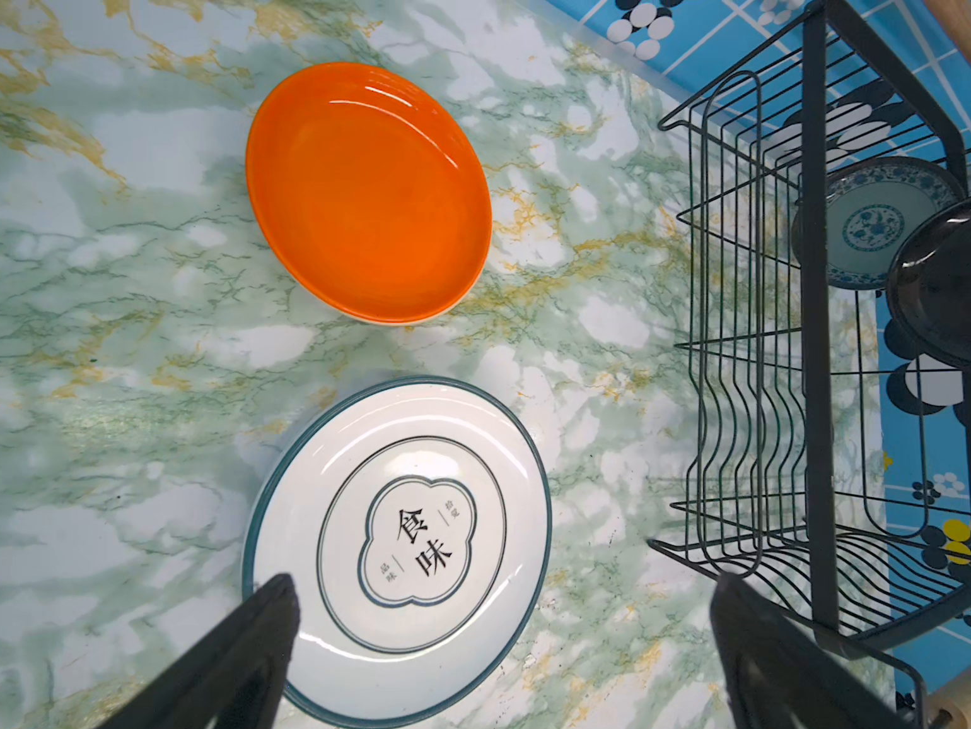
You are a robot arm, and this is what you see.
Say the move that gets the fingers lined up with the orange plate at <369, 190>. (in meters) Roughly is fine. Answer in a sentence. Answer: Centering the claw on the orange plate at <369, 190> means moving it 0.08 meters left and 0.05 meters up.
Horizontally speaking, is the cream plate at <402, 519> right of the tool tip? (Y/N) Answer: N
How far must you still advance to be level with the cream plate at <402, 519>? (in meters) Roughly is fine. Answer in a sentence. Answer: The fingertips would draw level with the cream plate at <402, 519> after a forward move of 0.12 meters.
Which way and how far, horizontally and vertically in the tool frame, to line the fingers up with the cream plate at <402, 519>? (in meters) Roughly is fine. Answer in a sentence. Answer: To center the cream plate at <402, 519> on the tool axis, the gripper moves 0.06 meters left and 0.11 meters down.
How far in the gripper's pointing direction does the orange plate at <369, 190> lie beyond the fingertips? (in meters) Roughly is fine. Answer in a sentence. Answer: Along where the gripper points, the separation between its tips and the orange plate at <369, 190> is 0.24 meters.
